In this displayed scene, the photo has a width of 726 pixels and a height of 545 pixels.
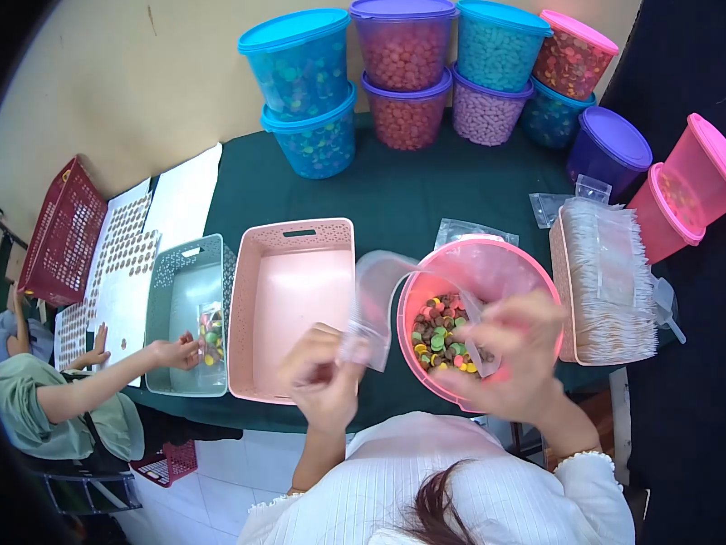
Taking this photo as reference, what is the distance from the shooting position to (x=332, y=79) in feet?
1.362

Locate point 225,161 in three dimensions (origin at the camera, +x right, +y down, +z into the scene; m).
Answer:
(-0.430, -0.328, 0.727)

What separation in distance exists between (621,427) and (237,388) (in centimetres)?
114.7

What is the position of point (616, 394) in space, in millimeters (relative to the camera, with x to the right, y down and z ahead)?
(842, 439, 582)

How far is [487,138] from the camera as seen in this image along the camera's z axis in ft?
1.937

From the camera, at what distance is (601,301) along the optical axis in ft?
1.108

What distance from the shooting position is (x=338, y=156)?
0.593 m

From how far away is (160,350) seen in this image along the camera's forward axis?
1.303 feet

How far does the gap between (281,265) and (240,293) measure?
111 millimetres

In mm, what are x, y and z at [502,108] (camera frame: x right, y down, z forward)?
(305, -374, 493)

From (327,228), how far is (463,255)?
0.867 feet

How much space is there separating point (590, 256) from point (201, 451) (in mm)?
1814

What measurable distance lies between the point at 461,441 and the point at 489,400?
5.44 inches

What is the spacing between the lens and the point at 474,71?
1.467 ft

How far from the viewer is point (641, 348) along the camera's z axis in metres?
0.294

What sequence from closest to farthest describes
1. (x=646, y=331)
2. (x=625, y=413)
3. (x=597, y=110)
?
(x=646, y=331)
(x=597, y=110)
(x=625, y=413)

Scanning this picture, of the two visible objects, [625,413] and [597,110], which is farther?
[625,413]

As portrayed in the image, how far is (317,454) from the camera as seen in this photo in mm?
229

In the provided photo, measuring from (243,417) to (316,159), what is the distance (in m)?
0.562

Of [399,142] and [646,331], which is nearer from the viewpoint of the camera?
[646,331]

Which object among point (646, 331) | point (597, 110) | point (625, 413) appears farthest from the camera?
point (625, 413)

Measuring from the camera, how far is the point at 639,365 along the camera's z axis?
511 mm
